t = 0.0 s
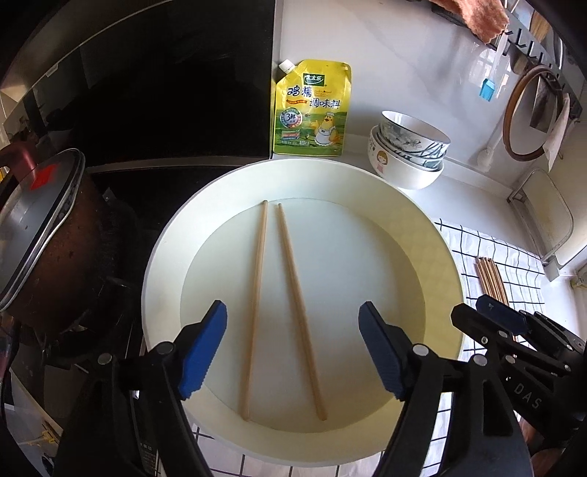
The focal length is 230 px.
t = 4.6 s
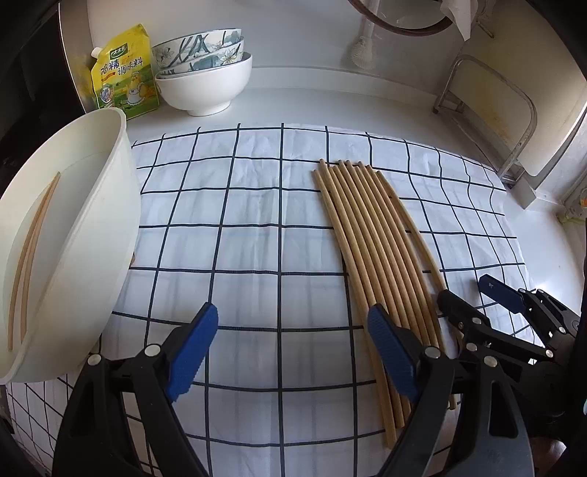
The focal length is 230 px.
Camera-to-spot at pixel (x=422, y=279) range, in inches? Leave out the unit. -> 6.1
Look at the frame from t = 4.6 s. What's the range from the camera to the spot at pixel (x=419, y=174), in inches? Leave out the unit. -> 8.6
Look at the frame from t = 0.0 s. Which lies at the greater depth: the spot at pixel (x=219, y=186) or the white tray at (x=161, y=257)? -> spot at pixel (x=219, y=186)
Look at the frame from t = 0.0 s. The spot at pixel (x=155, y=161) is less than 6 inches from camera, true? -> No
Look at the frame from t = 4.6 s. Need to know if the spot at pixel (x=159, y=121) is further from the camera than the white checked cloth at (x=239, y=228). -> Yes
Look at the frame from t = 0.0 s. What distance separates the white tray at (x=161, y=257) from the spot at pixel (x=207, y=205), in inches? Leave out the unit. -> 2.9
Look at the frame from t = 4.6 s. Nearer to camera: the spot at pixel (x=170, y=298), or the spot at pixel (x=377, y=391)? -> spot at pixel (x=377, y=391)
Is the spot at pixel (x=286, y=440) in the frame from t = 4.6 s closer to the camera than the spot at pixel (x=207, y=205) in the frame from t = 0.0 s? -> Yes
